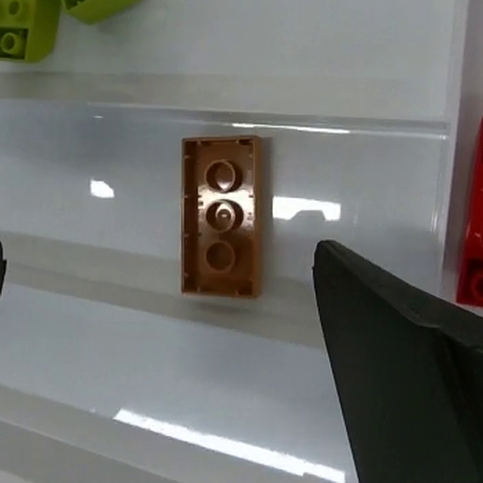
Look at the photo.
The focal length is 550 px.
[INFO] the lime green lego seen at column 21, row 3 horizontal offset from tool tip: left 2.6 inches
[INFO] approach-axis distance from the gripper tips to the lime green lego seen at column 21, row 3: 5.5 inches
